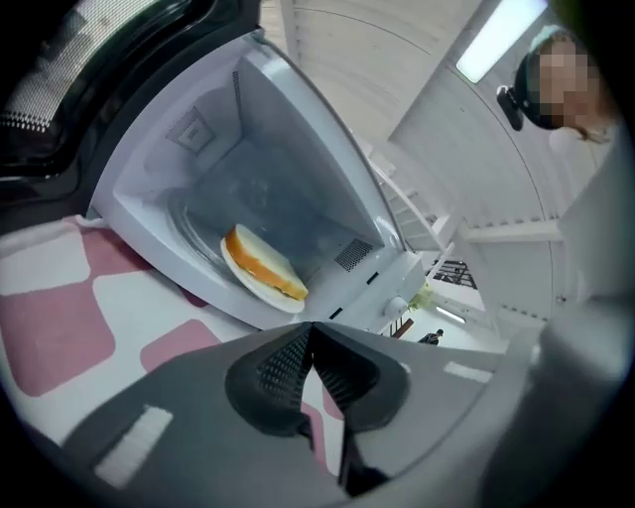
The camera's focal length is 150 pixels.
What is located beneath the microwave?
A pink and white patterned cloth
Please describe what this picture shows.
A dark gripper is positioned in front of an open microwave containing a slice of bread on a white plate, with a pink and white cloth below and a person with a blurred face at the upper right.
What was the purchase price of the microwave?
The purchase price of the microwave cannot be determined from the photo.
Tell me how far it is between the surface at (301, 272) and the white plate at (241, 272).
14.4 cm.
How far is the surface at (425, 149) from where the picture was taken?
150.5 cm.
